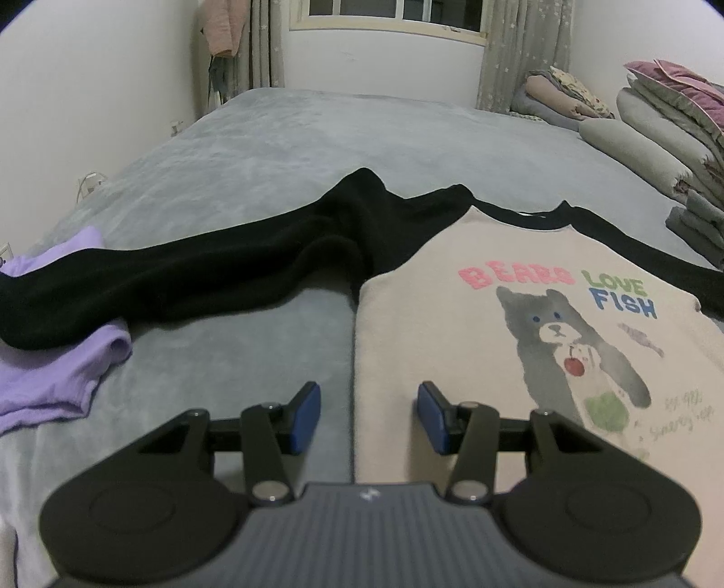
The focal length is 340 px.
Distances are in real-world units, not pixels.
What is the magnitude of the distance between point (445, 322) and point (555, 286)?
4.29 inches

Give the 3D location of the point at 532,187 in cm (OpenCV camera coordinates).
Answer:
(24.3, -18.3, 44.2)

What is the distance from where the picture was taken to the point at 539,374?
16.2 cm

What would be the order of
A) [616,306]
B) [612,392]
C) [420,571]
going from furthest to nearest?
1. [616,306]
2. [612,392]
3. [420,571]

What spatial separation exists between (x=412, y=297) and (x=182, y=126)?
7.087ft

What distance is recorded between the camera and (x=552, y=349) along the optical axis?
0.176m

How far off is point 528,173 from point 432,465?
0.537 metres

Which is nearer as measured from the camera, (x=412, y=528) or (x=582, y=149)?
(x=412, y=528)

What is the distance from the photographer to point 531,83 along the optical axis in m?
1.716

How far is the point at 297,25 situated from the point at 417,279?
7.882 feet

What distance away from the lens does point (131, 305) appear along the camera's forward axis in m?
0.167

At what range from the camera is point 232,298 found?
0.639 feet

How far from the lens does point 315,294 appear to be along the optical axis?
8.53 inches

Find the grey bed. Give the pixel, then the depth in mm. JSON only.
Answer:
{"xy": [362, 149], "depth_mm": 484}

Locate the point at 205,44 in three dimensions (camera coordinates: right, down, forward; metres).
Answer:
(-1.071, -1.717, 1.462)

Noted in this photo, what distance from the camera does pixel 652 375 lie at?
0.169 metres

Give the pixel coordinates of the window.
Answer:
(393, 14)

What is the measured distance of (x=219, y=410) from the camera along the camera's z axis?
147 millimetres

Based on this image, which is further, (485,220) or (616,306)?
(485,220)
